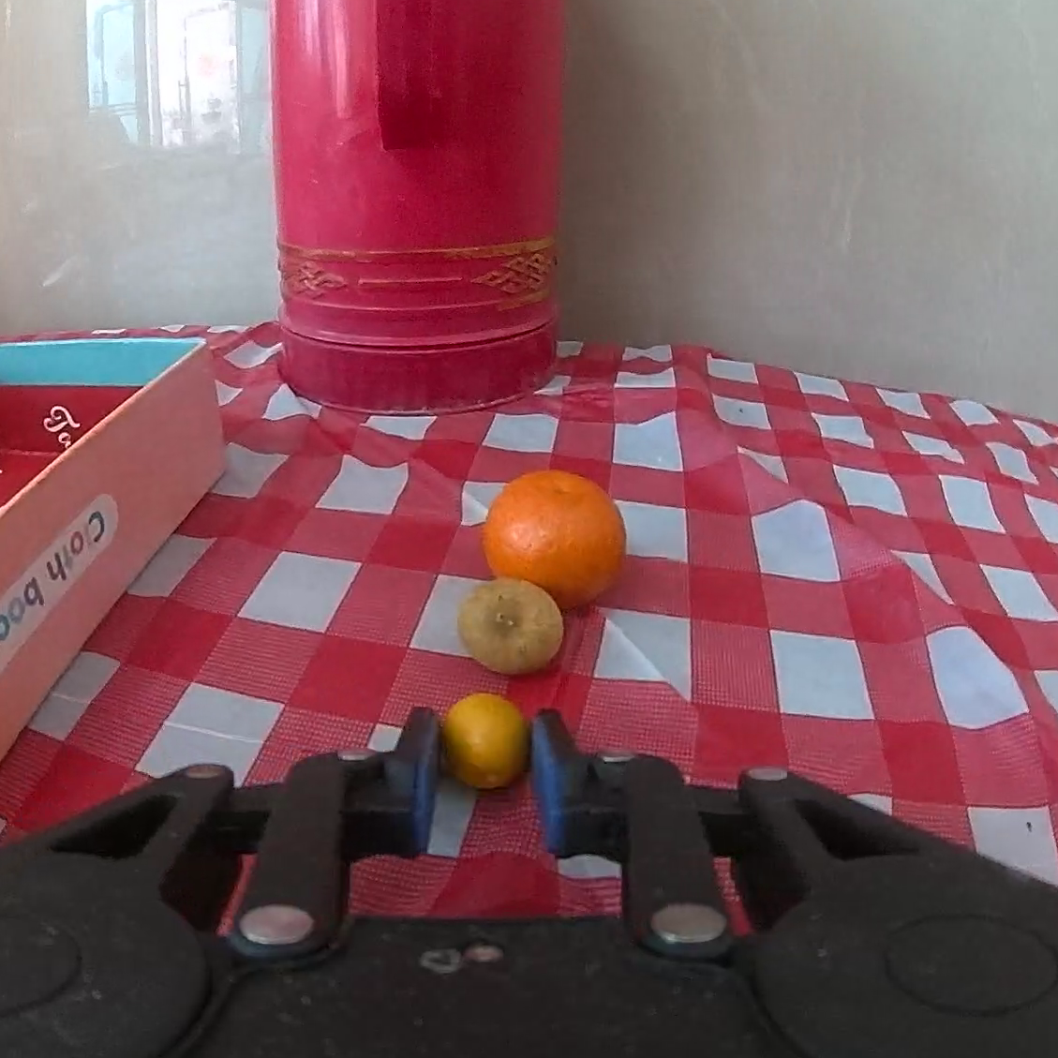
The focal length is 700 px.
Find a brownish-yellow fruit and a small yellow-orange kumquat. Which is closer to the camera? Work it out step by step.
Brownish-yellow fruit: pixel (510, 625), depth ≈ 17.1 cm
Small yellow-orange kumquat: pixel (486, 737), depth ≈ 14.6 cm
Comparison: 14.6 < 17.1
Closer to the camera: small yellow-orange kumquat
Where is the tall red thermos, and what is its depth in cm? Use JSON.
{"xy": [413, 169], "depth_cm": 24.7}
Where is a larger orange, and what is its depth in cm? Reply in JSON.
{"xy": [555, 537], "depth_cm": 18.6}
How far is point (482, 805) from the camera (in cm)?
14.9
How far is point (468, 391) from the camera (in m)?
0.31
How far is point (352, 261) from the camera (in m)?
0.28
